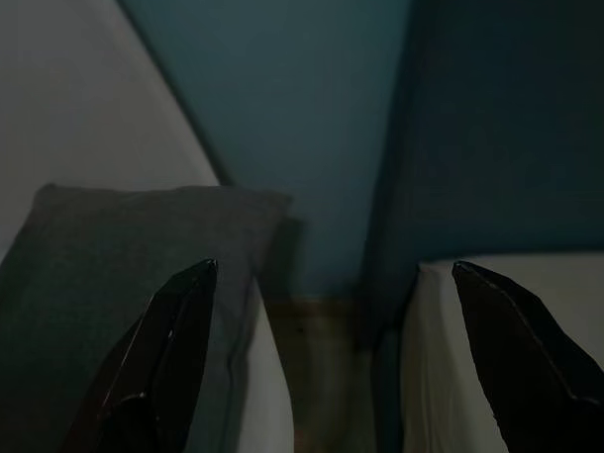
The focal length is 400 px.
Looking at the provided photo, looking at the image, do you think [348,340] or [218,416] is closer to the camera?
[218,416]

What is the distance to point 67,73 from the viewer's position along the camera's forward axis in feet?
1.317

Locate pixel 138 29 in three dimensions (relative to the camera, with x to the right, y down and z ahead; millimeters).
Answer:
(-157, -190, 381)

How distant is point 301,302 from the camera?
88.7 cm

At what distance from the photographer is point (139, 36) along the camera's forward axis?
0.383 metres

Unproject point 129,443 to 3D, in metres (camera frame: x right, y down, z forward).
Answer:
(-0.030, 0.037, 0.069)

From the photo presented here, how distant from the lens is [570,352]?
2.95 inches

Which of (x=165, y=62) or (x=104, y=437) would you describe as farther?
(x=165, y=62)

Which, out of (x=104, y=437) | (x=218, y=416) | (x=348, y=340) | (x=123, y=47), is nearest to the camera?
(x=104, y=437)

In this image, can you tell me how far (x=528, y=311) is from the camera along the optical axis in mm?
85

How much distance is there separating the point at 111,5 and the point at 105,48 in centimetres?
4.2

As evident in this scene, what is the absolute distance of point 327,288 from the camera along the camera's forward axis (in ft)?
2.722

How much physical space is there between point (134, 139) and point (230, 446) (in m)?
0.332

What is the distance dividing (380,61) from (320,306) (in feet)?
1.933

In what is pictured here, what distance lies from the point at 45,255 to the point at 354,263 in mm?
547

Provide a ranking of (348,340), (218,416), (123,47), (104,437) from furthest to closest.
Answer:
(348,340) > (123,47) > (218,416) > (104,437)

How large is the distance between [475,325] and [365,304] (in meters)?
0.708

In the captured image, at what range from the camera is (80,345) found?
12.17 inches

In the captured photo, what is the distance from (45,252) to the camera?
356 mm

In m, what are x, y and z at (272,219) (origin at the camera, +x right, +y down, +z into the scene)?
(-0.028, -0.007, 0.380)

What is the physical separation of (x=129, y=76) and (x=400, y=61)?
285 millimetres

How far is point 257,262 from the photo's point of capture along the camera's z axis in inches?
14.23

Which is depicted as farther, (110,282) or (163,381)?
(110,282)
